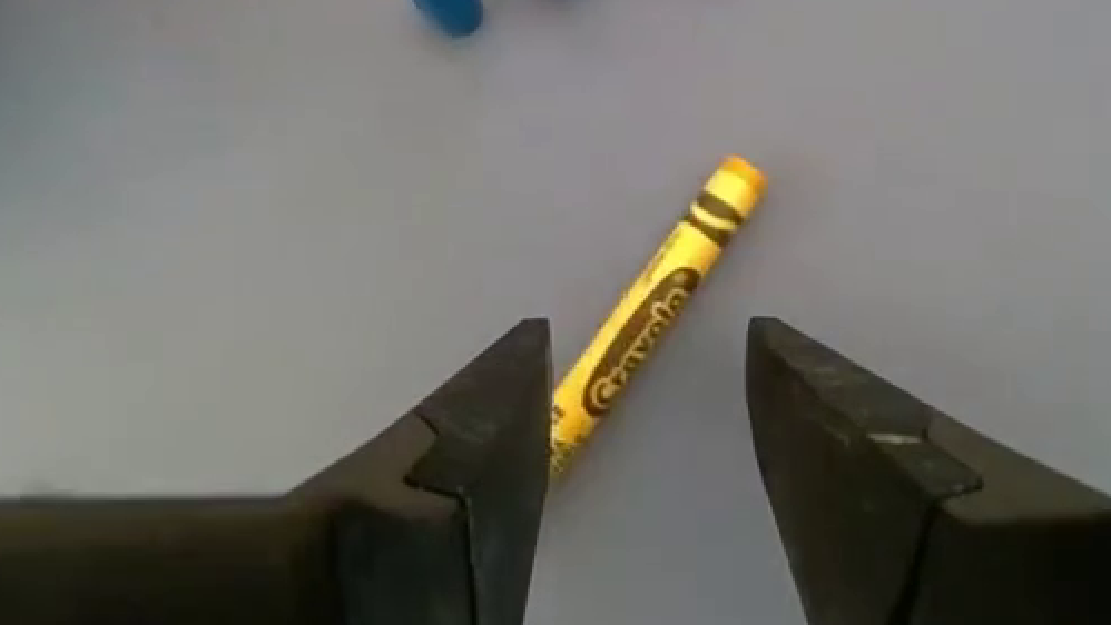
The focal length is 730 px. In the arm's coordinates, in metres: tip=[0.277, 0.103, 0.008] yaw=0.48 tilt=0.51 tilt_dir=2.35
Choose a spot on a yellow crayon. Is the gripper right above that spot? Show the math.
Yellow crayon: at (653, 316)
Where the gripper would land: (665, 354)
Gap right in the image ≈ -0.001 m
Gap up in the image ≈ 0.006 m
Image right, in the arm's axes = (cos(yaw), sin(yaw)) = (cos(0.48), sin(0.48)) = (0.887, 0.462)
Image up, in the arm's axes = (-sin(yaw), cos(yaw)) = (-0.462, 0.887)
Move = gap right · image right + gap up · image up = -0.001 · (0.887, 0.462) + 0.006 · (-0.462, 0.887) = (-0.004, 0.005) m
New position = tip + move = (0.277, 0.103) + (-0.004, 0.005) = (0.273, 0.108) m
Length of the move = √((-0.004)² + 0.005²) = 0.006 m
Lined up (within 0.02 m)? 0.006 < 0.02, so yes
